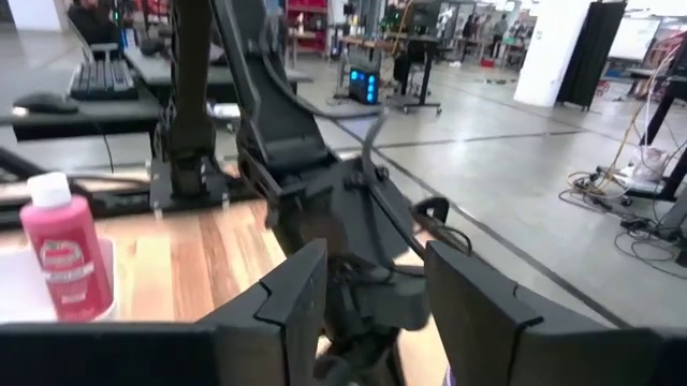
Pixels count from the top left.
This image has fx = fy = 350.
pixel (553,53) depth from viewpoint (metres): 5.17
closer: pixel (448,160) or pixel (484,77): pixel (448,160)
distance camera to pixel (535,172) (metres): 3.29
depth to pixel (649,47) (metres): 5.08
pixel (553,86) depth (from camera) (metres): 5.33
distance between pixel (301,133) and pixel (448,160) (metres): 3.24
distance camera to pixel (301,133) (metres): 0.30
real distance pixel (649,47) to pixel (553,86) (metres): 1.38
